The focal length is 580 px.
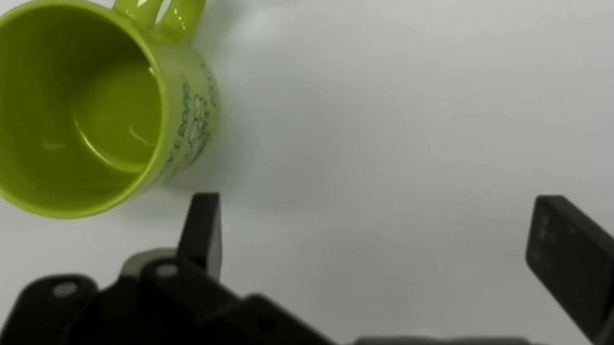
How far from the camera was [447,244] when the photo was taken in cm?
30.8

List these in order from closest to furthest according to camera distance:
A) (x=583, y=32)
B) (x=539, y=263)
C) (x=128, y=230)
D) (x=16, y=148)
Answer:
(x=539, y=263)
(x=16, y=148)
(x=583, y=32)
(x=128, y=230)

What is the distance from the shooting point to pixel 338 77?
299mm

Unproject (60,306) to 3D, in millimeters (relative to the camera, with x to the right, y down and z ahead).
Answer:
(-44, 24, 101)

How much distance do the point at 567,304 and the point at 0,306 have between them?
0.305 m

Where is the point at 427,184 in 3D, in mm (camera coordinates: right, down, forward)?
(62, 6, 304)

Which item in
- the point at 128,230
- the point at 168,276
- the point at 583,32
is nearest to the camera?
the point at 168,276

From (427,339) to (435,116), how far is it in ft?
0.387

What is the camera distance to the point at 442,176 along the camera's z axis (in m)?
0.303

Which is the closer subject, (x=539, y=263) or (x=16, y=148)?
(x=539, y=263)

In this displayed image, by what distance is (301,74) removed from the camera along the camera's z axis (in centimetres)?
30.0

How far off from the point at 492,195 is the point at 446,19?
0.093 m

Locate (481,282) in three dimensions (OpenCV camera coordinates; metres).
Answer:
(0.091, 0.057, 0.310)

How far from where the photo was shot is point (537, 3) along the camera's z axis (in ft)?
0.947

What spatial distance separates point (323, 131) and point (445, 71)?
69 mm

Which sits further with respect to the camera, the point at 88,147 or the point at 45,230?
the point at 45,230

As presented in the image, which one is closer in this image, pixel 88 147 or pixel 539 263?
pixel 539 263

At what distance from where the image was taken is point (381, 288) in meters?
0.313

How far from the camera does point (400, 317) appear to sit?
1.033 feet

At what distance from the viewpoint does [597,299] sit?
0.441 ft

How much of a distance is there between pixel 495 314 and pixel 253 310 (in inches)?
9.68

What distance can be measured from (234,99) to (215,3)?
0.051 meters

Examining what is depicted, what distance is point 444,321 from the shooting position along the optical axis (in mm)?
314
